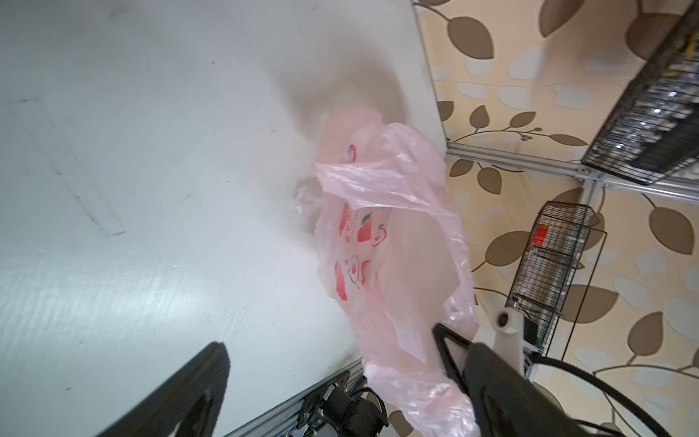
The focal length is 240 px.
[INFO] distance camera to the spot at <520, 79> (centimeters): 52
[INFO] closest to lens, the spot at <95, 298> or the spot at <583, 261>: spot at <95, 298>
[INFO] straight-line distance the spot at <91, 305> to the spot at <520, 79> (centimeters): 73
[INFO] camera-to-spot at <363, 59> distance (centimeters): 36
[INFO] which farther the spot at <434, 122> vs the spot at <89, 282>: spot at <434, 122>
